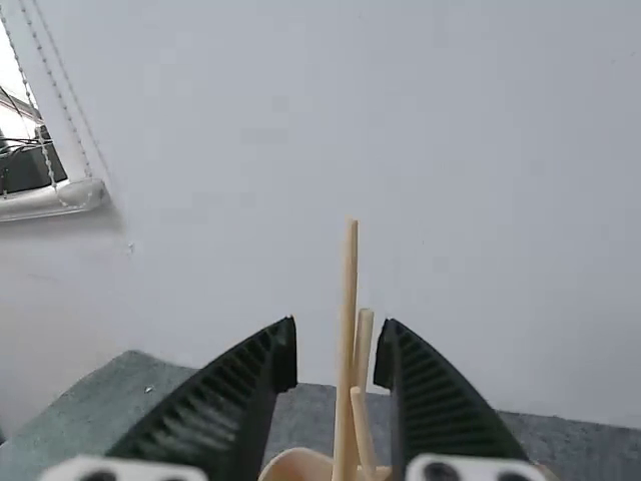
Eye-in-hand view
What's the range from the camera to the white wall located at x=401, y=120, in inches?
Somewhere near 14.2 inches.
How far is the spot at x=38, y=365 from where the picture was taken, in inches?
I'd say 34.0 inches.
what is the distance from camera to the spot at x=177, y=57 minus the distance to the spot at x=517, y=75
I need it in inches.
That's about 4.5 inches.
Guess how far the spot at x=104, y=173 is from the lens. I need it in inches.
Looks like 21.3 inches.
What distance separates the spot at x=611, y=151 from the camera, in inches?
Approximately 12.1 inches.
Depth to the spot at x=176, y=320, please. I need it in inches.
Looks like 24.4 inches.
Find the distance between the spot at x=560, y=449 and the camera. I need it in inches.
The spot at x=560, y=449 sits about 15.3 inches away.
